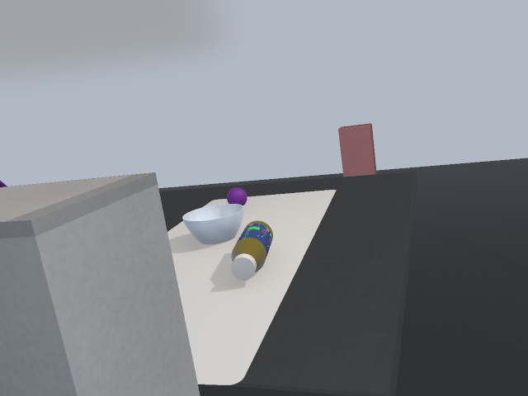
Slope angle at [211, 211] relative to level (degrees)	75
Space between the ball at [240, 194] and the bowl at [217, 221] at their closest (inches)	5.3
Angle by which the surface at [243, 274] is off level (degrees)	90
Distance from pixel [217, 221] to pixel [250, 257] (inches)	6.9
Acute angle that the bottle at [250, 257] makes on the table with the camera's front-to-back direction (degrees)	9
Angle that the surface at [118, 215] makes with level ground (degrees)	90
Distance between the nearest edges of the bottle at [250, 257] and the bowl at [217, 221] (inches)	2.0
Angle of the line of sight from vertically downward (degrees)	77
